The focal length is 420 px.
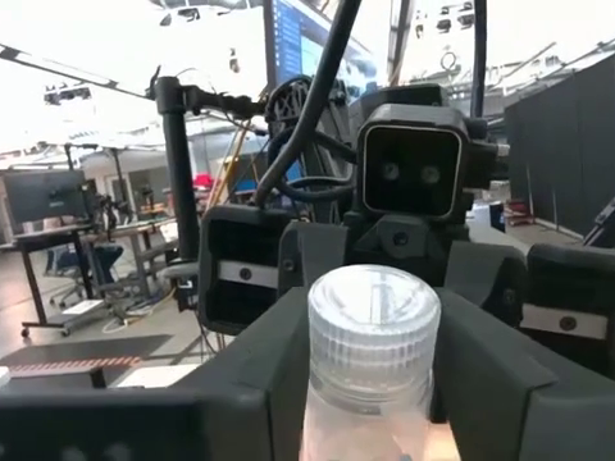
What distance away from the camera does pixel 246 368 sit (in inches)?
2.57

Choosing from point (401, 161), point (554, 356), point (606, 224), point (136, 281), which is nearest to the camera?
point (554, 356)

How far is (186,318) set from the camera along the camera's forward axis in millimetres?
3631

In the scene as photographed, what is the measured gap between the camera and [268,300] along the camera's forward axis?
0.20 metres

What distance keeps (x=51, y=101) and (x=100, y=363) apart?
2.99 m

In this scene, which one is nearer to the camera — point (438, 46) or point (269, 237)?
point (269, 237)

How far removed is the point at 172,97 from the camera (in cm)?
86.3

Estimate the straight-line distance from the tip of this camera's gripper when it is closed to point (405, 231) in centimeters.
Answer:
8.0

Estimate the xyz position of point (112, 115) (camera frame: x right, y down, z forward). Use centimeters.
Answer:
(-210.2, -123.8, 460.7)

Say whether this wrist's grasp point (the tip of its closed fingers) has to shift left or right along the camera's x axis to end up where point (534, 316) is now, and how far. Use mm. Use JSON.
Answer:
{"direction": "right", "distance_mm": 77}

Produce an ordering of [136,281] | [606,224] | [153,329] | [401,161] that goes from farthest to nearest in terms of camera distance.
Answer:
1. [136,281]
2. [153,329]
3. [606,224]
4. [401,161]

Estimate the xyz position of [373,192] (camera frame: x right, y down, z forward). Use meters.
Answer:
(0.030, -0.017, 0.189)

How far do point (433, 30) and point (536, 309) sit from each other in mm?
4855

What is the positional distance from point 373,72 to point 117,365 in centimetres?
260.4

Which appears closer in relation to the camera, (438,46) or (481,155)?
(481,155)

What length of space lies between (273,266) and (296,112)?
0.900ft

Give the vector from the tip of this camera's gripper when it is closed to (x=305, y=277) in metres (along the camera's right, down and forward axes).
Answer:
(-0.017, -0.002, 0.052)

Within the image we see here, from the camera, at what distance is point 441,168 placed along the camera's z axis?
0.587 ft

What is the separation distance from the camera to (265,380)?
0.06 m

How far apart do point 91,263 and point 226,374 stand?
4542 mm

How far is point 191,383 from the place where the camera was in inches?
2.37

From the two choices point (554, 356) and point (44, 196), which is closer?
point (554, 356)

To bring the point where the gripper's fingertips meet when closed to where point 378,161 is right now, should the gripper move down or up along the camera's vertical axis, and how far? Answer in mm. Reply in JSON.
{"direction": "up", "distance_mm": 51}

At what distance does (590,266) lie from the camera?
0.16 meters

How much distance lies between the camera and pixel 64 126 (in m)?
4.54

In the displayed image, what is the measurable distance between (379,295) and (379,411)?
26 millimetres

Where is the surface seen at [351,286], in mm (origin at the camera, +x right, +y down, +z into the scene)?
(11, 14, 101)
